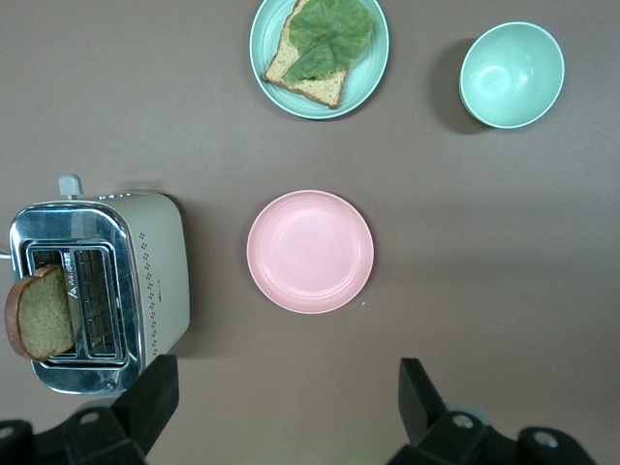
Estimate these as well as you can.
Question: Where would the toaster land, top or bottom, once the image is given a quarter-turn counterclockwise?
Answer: bottom

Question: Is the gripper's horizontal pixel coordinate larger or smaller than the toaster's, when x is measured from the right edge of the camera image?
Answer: smaller

